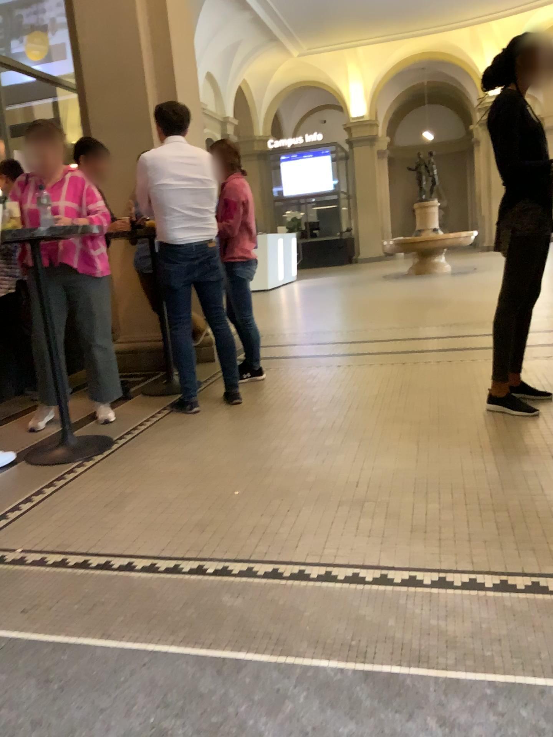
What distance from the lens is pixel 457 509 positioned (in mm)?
2113

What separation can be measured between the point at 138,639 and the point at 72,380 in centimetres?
246

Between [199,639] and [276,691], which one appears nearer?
[276,691]

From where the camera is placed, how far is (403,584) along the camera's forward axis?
170 centimetres

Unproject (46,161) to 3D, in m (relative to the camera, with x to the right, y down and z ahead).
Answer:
(-1.28, -1.13, 3.41)

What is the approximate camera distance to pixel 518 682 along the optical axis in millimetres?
1290

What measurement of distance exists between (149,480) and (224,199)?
2102 mm

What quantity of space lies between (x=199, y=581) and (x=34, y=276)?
238 centimetres

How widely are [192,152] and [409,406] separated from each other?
6.15 ft

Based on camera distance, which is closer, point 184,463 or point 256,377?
point 184,463

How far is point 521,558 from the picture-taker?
1.76 m

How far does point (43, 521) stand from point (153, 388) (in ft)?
6.83

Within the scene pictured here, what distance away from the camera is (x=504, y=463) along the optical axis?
8.12ft

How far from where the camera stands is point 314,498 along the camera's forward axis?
2328 mm

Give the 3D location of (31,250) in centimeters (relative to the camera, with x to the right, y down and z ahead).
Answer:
(-135, -63, 338)

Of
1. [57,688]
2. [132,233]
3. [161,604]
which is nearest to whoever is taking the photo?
[57,688]

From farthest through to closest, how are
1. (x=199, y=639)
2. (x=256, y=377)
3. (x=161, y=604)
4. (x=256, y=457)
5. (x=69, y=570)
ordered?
(x=256, y=377)
(x=256, y=457)
(x=69, y=570)
(x=161, y=604)
(x=199, y=639)

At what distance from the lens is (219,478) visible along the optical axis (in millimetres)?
2631

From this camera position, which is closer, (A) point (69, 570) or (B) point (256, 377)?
(A) point (69, 570)

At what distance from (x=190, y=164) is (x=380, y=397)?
1.72m

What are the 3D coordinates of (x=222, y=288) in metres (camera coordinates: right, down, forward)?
(-0.35, -0.49, 3.88)

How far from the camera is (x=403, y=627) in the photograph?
1.51 m

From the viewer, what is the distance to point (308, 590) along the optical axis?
1714 mm
